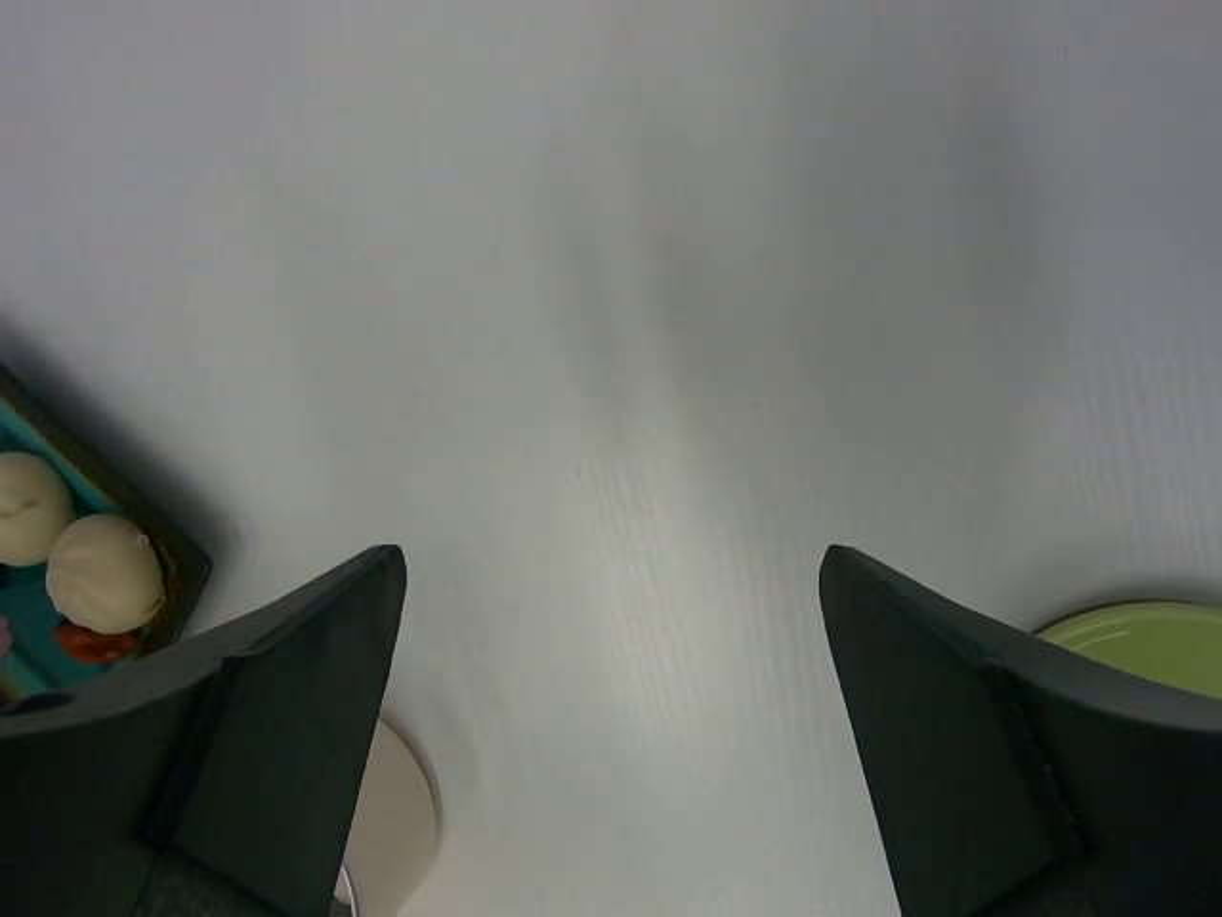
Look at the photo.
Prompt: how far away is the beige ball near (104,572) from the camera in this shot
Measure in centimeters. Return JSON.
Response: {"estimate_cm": 34.0}

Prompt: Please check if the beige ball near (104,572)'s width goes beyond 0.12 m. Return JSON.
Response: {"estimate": false}

